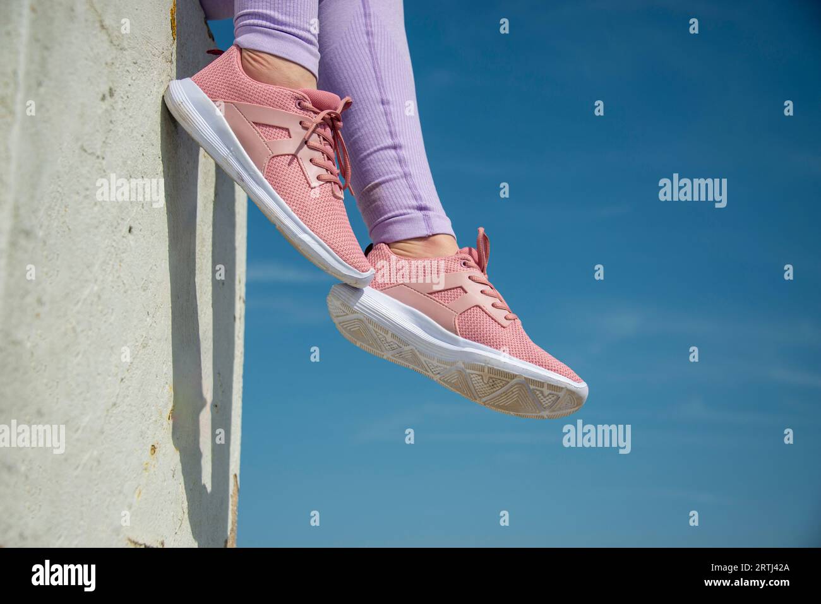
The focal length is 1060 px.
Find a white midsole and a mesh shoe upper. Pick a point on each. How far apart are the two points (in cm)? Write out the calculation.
White midsole: pixel (440, 335), depth ≈ 100.3 cm
Mesh shoe upper: pixel (290, 166), depth ≈ 95.4 cm
Difference across the image ≈ 20.6 cm
Depth difference = 100.3 − 95.4 = 4.9 cm
Total distance = √(difference across the image² + depth difference²) = √(20.6² + 4.9²) = 21.2 cm
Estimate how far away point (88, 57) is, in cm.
79.8
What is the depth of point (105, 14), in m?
0.823
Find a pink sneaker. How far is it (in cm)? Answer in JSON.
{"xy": [456, 331], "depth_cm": 100.1}
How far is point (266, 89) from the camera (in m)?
0.956
